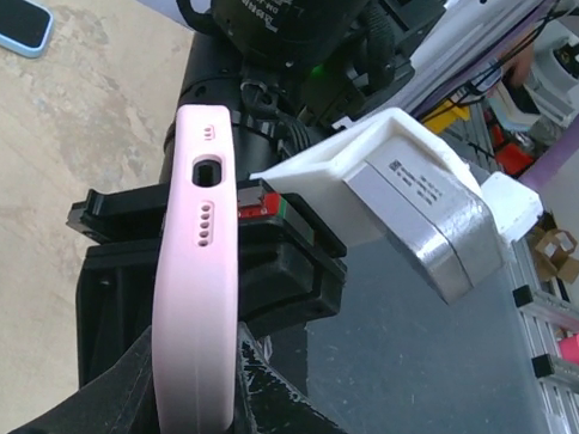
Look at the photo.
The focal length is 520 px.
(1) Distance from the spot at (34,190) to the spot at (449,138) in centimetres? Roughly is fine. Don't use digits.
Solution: Seventy-seven centimetres.
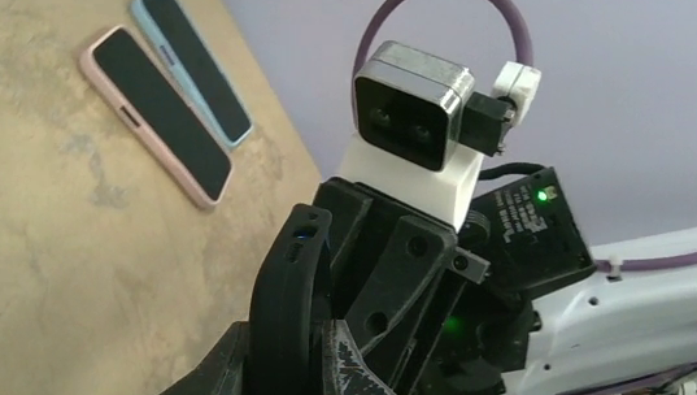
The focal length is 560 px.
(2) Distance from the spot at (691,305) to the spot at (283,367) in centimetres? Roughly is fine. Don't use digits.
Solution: Thirty-three centimetres.
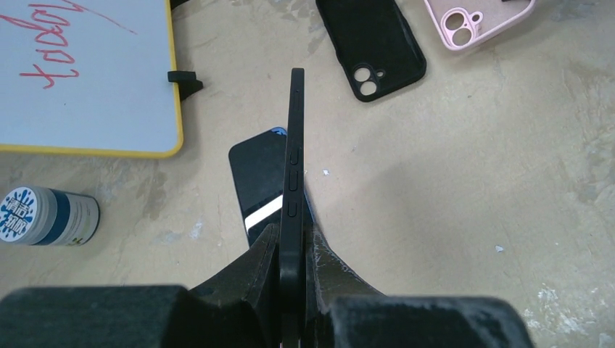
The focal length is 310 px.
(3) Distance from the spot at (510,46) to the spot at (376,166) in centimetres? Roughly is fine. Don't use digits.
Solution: Seventeen centimetres.
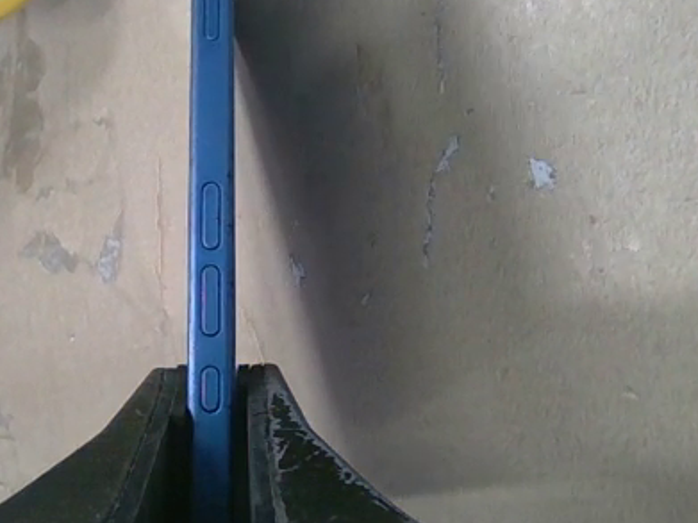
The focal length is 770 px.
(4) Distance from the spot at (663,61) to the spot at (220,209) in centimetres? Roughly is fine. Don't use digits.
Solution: Eight centimetres.
